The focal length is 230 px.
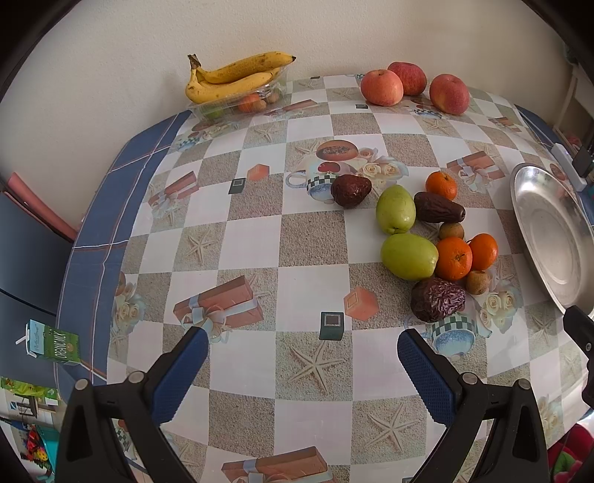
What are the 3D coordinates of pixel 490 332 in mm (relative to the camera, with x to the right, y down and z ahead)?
(181, 67, 152)

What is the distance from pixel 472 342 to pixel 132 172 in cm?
61.3

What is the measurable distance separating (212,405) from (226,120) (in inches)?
17.57

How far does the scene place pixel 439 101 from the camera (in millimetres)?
261

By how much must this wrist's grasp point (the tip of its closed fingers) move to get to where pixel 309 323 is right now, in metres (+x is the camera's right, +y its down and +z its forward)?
(0.008, 0.019, 0.060)

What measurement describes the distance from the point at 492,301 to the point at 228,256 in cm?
27.8

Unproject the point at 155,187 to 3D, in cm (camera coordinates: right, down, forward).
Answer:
(-24.0, -12.2, 30.9)

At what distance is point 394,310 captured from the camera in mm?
182

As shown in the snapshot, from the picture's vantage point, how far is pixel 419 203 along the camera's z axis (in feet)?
0.627

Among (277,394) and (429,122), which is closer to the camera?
(277,394)

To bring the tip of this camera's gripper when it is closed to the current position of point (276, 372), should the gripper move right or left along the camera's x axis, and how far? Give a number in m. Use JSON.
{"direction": "left", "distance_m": 0.020}

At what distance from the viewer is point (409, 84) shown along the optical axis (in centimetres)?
28.0

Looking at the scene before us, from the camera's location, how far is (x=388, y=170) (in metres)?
0.240

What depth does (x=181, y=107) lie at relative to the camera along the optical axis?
1.392 ft

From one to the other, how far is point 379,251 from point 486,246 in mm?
107

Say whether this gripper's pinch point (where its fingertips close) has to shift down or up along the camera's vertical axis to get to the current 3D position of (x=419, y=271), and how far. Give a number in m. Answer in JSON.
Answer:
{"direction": "up", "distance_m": 0.027}

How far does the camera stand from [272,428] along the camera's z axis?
0.158m

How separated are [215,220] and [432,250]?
0.231 m

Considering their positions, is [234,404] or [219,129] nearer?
[234,404]

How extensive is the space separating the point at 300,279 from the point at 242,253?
0.069m

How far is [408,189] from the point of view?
0.743 feet

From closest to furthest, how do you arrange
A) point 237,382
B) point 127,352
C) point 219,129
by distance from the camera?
point 237,382 < point 127,352 < point 219,129

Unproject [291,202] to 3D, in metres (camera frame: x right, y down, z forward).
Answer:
(-0.010, -0.065, 0.246)

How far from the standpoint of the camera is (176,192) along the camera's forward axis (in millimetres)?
290

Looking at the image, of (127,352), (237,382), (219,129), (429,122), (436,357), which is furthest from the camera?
(219,129)

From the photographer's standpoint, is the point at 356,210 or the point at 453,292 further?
the point at 356,210

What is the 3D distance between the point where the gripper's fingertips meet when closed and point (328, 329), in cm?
6.4
